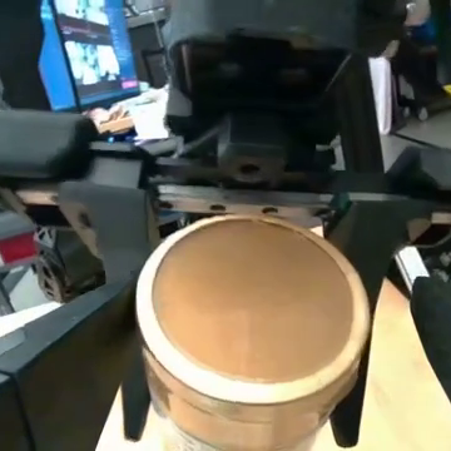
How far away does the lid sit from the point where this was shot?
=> Approximately 4.1 in.
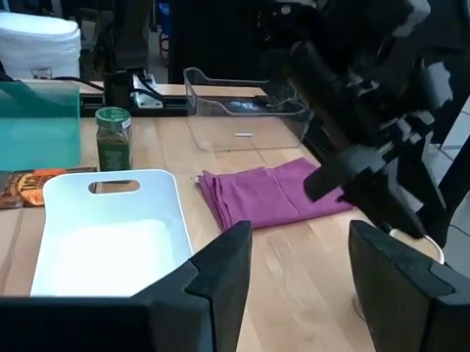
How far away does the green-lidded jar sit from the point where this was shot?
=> Approximately 17.0 in.
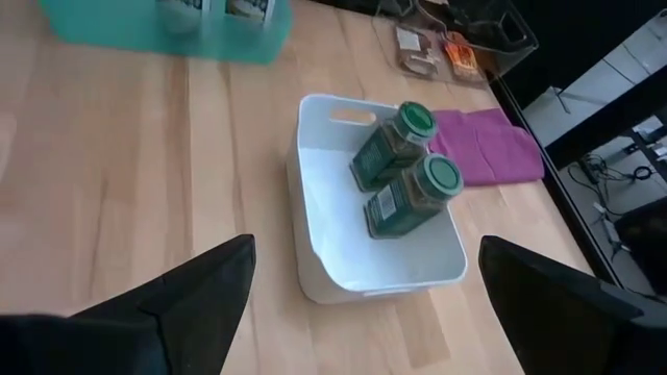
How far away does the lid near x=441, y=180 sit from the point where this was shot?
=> Approximately 11.6 in.
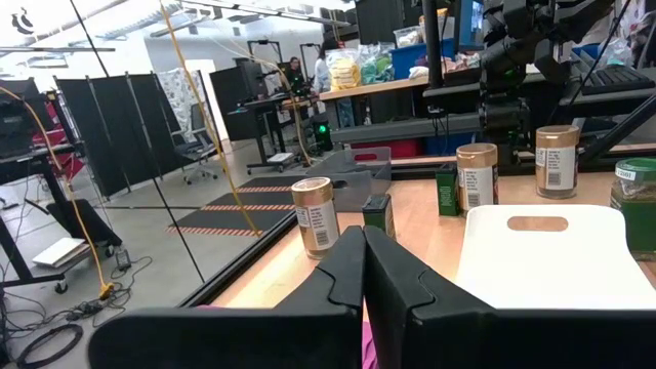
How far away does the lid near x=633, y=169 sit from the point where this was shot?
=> Approximately 13.3 in.
